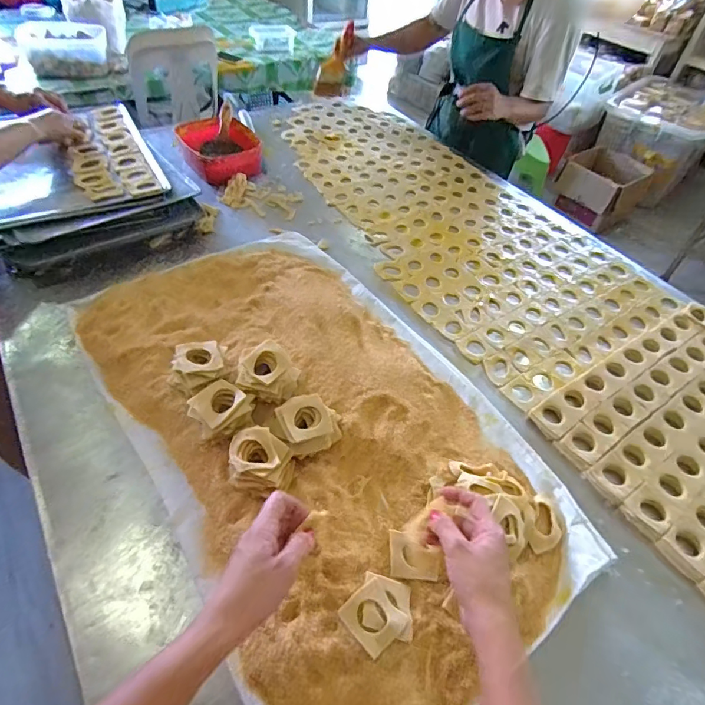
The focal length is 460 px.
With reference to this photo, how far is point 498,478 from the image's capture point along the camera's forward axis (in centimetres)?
59.3

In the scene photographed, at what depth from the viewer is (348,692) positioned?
17.37 inches

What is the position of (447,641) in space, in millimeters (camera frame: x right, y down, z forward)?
(100, 306, 481)

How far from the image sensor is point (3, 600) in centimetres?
127.0

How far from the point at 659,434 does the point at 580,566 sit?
0.939ft

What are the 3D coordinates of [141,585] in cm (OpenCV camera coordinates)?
(-23.6, 26.0, 50.9)

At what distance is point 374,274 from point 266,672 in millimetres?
677

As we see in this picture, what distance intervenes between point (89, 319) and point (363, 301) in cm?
46.6

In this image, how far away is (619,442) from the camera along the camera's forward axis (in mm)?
680

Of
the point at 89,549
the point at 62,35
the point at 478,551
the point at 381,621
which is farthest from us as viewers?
the point at 62,35

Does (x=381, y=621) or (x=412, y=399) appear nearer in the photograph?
(x=381, y=621)

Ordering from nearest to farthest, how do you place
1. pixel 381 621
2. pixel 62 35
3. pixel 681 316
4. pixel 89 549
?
pixel 381 621 → pixel 89 549 → pixel 681 316 → pixel 62 35

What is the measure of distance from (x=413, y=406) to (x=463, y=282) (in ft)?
1.183

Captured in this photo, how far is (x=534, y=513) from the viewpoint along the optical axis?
1.904 ft

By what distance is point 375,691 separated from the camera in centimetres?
44.3

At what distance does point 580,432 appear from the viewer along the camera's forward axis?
2.251 ft

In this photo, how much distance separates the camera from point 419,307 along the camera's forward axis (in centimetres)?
86.4

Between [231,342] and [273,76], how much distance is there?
7.747 ft

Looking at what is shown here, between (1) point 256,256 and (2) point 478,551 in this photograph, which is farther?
(1) point 256,256

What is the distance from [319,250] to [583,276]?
0.567 metres

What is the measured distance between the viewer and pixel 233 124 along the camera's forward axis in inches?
46.29

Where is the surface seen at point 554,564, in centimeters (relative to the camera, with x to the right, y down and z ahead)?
(24.6, 25.8, 55.4)

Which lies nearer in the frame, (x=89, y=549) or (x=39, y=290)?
(x=89, y=549)
